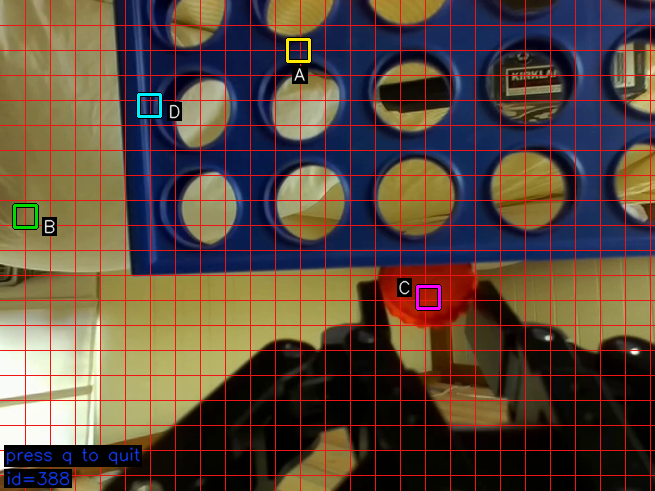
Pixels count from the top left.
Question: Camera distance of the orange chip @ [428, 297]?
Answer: 15.5 cm

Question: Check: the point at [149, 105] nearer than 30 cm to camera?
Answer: yes

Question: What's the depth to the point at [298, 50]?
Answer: 15.8 cm

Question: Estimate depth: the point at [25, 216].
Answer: 46.6 cm

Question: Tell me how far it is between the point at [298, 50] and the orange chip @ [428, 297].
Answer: 8.8 cm

